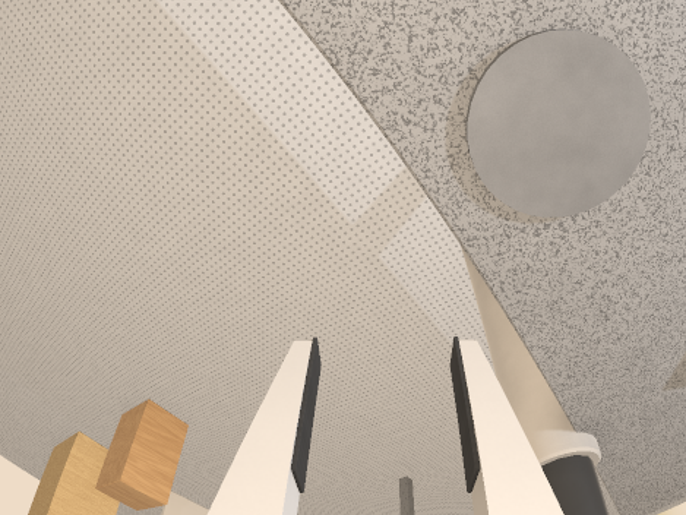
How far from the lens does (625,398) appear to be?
1.026 ft

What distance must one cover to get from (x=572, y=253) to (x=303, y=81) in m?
0.913

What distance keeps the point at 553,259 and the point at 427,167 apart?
98 mm

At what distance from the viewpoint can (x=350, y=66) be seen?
180 mm

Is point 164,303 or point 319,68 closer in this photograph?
point 319,68

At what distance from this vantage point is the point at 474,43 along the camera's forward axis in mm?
169

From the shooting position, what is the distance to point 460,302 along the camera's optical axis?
137.8cm

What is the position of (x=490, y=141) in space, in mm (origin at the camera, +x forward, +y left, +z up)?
(191, -69, 57)

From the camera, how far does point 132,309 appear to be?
1484mm

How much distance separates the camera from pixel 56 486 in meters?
1.814

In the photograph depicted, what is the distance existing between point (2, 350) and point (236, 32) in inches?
78.92

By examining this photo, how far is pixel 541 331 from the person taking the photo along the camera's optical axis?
0.267 metres

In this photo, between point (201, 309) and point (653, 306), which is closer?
point (653, 306)

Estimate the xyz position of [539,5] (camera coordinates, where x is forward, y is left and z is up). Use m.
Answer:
(0.154, -0.083, 0.115)

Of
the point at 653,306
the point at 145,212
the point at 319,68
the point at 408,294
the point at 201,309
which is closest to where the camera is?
the point at 653,306

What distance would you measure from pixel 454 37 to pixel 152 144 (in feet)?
3.701

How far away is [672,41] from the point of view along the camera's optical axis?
15.0 cm
